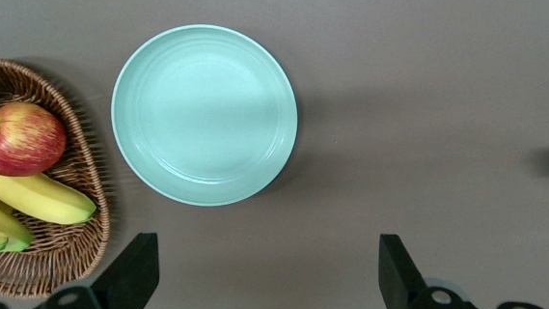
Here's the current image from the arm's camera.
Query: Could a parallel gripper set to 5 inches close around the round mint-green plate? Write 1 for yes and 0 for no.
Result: 0
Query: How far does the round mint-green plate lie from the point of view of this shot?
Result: 16 inches
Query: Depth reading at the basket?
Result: 17 inches
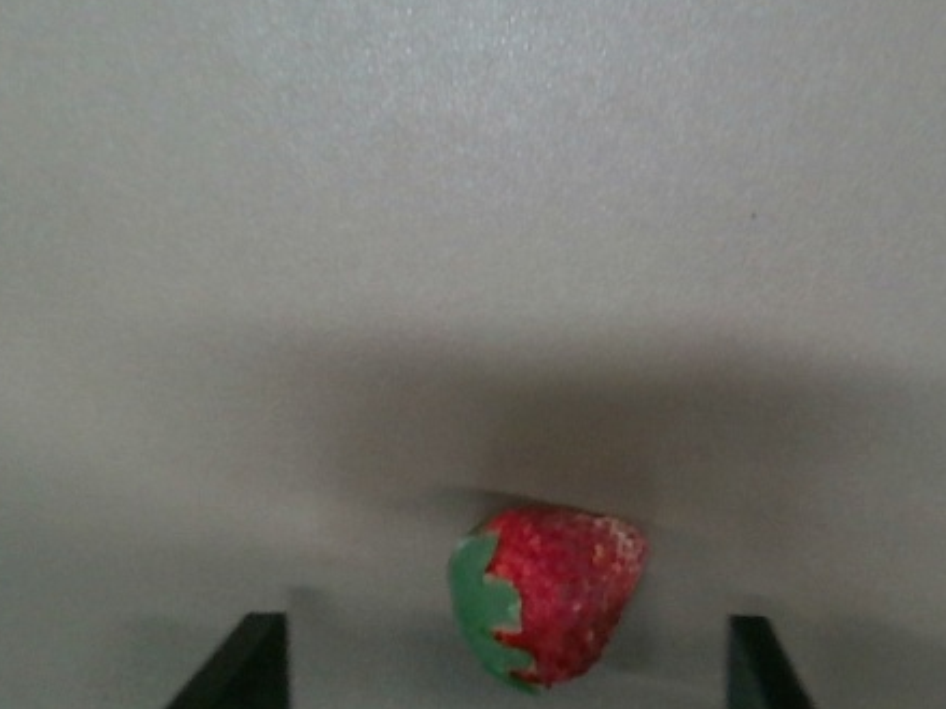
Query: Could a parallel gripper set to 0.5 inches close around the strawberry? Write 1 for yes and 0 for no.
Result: 0
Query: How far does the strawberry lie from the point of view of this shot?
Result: 5 inches
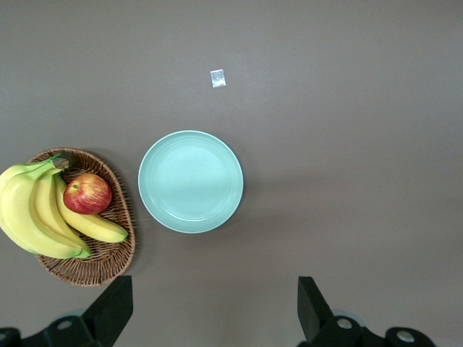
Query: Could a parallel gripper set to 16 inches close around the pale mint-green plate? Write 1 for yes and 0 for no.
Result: 1
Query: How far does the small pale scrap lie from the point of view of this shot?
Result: 20 inches
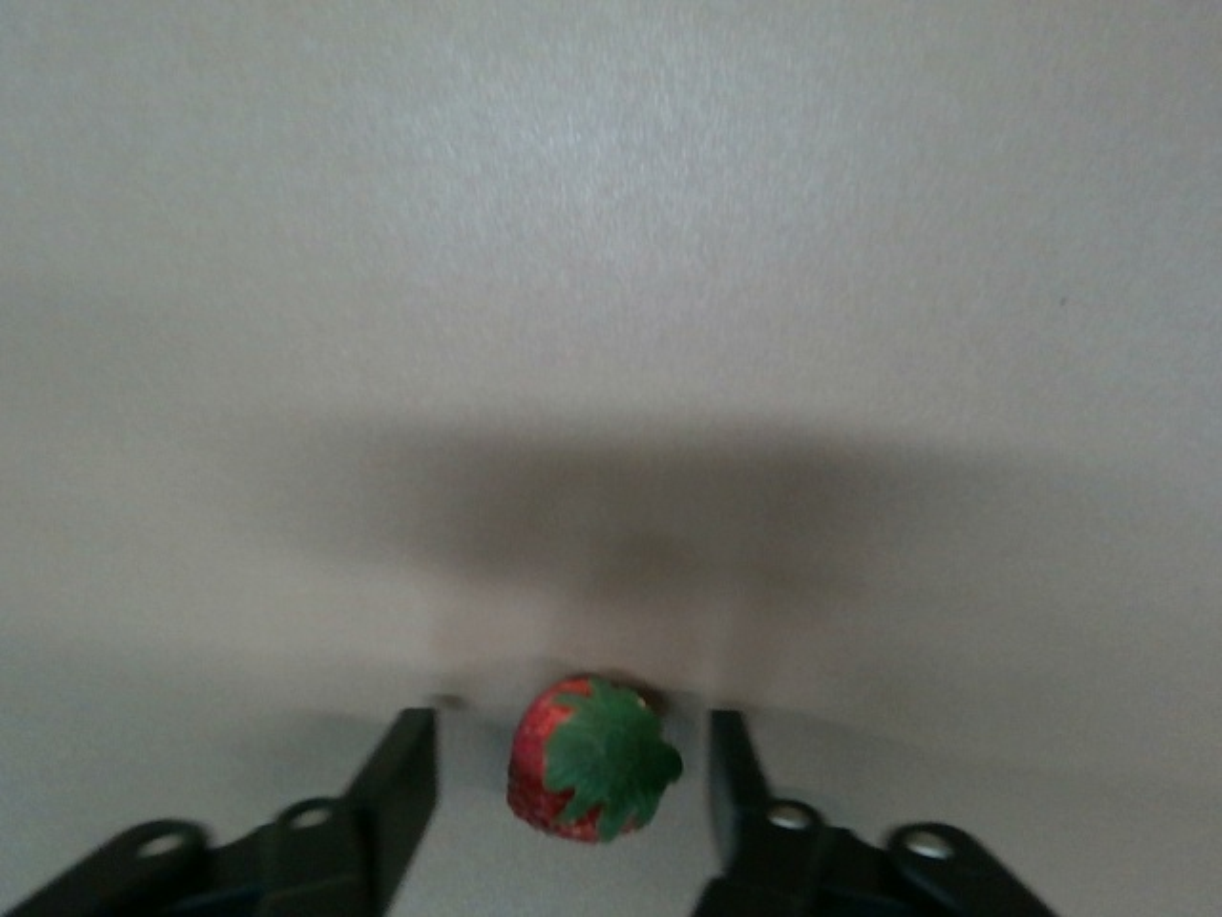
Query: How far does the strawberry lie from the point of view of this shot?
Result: 5 inches
